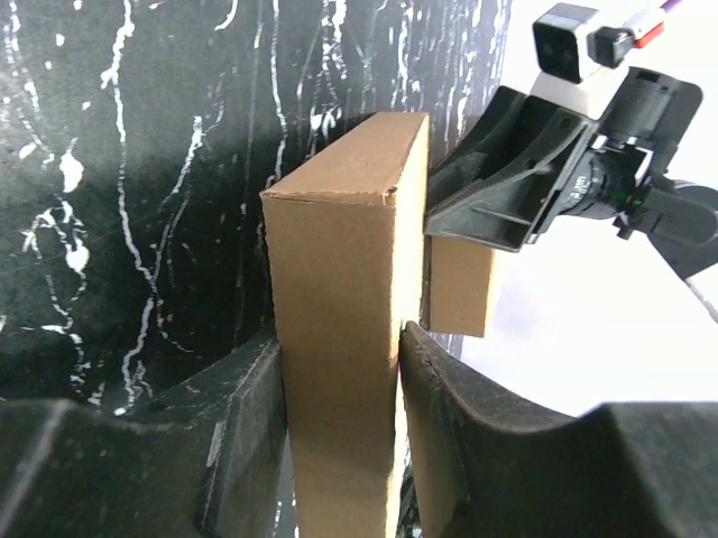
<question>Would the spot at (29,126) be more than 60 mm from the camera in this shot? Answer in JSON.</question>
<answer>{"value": true}</answer>
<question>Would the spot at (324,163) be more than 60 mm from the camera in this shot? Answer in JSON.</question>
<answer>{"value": true}</answer>
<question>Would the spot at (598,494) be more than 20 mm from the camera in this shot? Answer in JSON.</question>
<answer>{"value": true}</answer>
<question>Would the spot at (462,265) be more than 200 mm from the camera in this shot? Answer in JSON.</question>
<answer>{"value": true}</answer>
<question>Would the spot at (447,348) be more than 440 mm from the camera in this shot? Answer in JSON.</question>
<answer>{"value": true}</answer>
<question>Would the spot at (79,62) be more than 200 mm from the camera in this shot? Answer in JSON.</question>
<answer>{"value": false}</answer>
